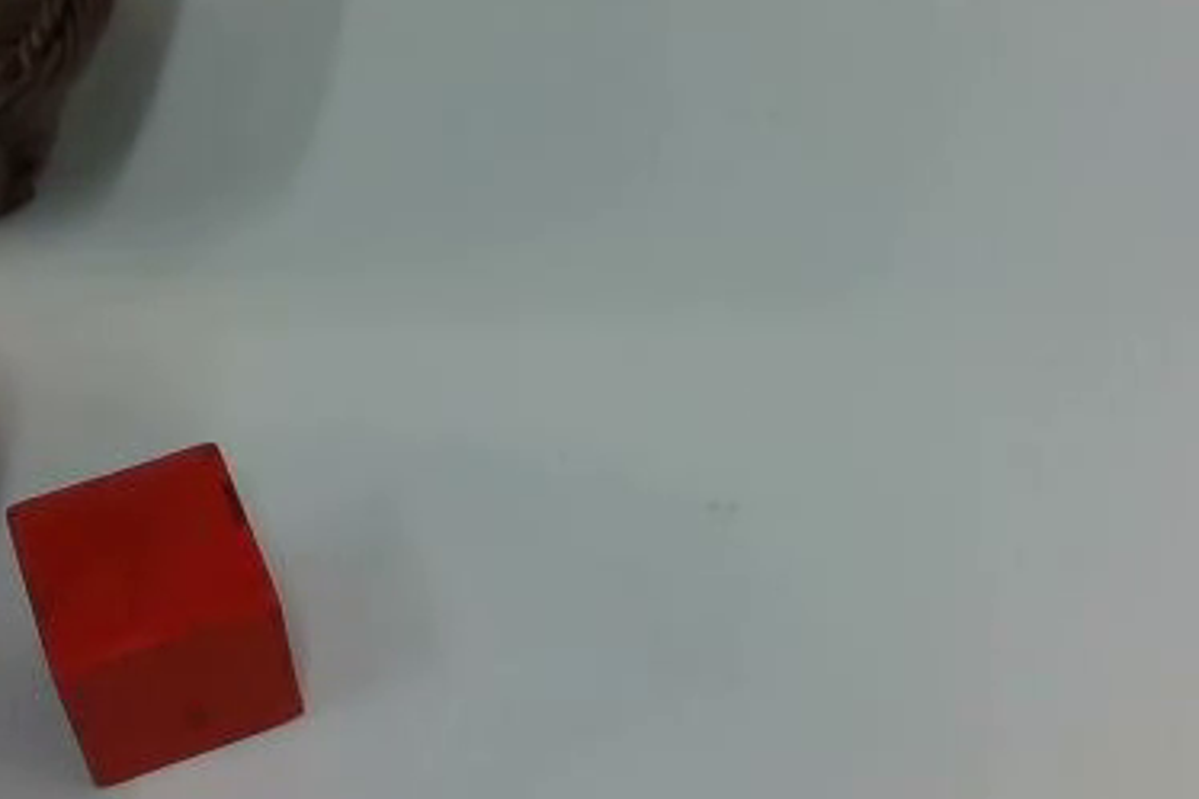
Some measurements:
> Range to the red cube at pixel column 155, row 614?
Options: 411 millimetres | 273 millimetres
411 millimetres
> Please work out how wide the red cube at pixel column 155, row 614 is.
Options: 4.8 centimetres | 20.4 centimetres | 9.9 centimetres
4.8 centimetres
